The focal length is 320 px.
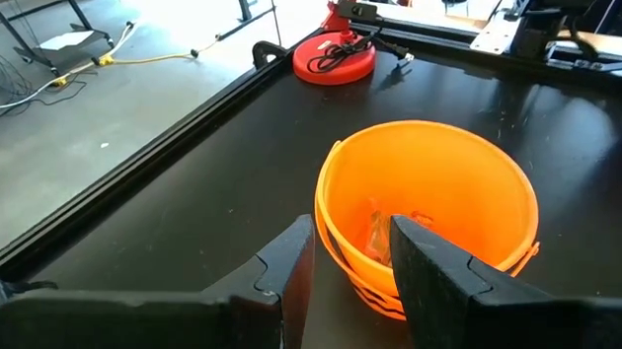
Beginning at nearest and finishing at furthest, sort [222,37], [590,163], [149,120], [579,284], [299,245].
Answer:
[299,245], [579,284], [590,163], [149,120], [222,37]

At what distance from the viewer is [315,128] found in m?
0.465

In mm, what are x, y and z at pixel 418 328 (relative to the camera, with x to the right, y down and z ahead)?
(27, 39, 79)

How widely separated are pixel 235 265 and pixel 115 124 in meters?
2.146

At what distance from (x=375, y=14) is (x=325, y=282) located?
41.1cm

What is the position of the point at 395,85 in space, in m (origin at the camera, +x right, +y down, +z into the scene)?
(0.137, -0.145, 0.519)

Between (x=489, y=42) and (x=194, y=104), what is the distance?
192.1cm

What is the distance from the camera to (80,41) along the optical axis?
2712 millimetres

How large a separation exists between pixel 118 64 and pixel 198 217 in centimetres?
288.3

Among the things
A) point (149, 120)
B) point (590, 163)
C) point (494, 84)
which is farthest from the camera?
point (149, 120)

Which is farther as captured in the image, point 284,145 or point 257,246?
point 284,145

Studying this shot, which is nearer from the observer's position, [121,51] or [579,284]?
[579,284]

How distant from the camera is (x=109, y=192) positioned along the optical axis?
40.7 centimetres

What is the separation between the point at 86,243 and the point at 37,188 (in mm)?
1842

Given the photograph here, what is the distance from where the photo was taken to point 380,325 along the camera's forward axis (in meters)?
0.275

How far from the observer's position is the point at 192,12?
327.4 centimetres

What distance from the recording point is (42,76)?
2.645m

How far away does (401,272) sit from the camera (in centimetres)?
8.9

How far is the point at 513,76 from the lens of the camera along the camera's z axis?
1.648ft

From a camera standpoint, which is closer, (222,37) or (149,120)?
(149,120)

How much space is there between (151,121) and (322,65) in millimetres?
1844

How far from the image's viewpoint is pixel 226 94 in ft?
1.709

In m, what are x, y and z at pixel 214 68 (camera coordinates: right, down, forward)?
(-0.727, -0.803, 2.422)
